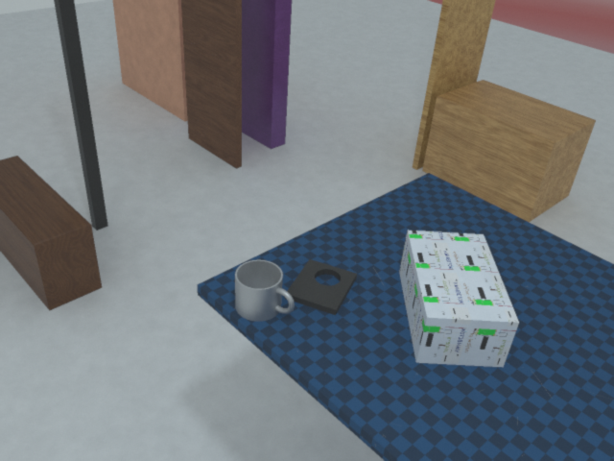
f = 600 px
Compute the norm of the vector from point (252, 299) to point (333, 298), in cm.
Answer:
roughly 16.4 cm
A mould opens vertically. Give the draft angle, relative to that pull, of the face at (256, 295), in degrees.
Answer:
roughly 0°
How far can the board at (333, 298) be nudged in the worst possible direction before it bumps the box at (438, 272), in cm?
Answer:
roughly 9.1 cm
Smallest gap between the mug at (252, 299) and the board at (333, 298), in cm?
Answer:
roughly 1.1 cm
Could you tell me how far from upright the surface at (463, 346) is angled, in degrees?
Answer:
roughly 0°
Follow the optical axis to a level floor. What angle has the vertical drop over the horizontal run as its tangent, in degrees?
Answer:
roughly 35°
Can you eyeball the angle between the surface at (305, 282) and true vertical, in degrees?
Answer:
roughly 90°
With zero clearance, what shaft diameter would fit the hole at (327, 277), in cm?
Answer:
roughly 5.2 cm
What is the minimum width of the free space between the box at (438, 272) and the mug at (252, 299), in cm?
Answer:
roughly 21.5 cm
